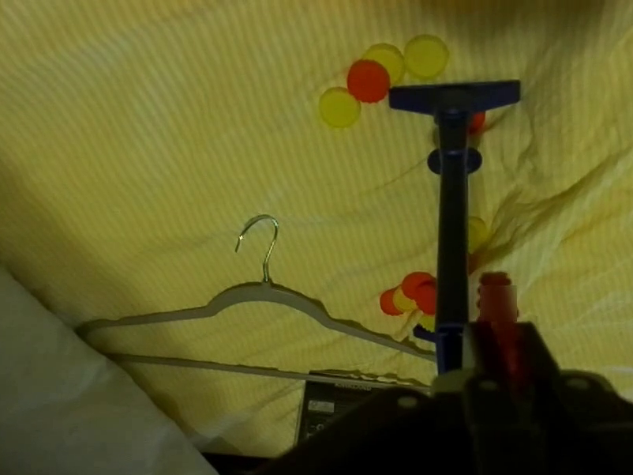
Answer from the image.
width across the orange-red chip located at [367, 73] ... 3.2 centimeters
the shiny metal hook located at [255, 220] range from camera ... 51.1 centimeters
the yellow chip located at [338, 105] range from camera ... 44.4 centimeters
